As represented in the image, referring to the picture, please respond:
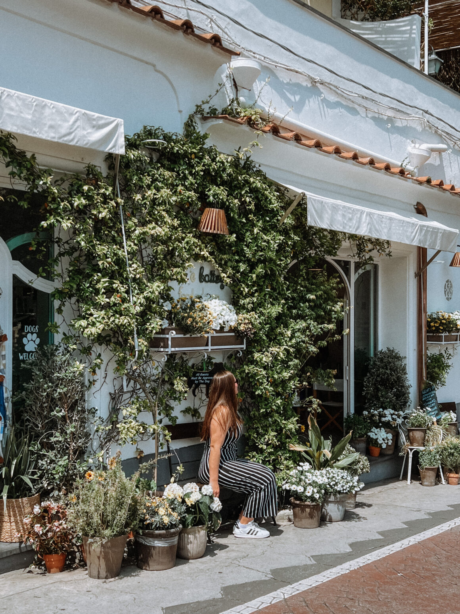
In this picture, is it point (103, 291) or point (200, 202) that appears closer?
point (103, 291)

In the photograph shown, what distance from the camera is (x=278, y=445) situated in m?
6.94

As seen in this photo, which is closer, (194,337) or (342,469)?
(194,337)

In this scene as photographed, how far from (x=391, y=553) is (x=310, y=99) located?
6067mm

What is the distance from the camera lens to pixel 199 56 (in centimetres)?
652

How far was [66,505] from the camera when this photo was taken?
5125 millimetres

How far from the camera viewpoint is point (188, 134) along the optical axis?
21.0ft

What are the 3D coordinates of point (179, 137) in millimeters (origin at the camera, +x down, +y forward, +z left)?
(-1745, 6336, 520)

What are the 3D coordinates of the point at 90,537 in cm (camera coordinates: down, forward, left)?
(179, 478, 108)

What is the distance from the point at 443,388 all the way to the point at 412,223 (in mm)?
4036

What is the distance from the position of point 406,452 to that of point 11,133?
6756 mm

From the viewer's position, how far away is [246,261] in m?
6.90

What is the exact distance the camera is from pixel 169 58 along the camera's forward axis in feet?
20.7

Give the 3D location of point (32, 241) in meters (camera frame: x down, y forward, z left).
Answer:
(-0.56, 5.26, 1.68)

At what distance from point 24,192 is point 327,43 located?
5.54m

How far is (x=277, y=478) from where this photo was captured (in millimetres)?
6812

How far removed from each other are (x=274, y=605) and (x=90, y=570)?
1457 millimetres

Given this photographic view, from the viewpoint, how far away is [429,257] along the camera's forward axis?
34.6ft

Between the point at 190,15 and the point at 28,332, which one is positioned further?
the point at 190,15

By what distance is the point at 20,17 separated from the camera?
16.9 ft

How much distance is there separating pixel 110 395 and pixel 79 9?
3.48m
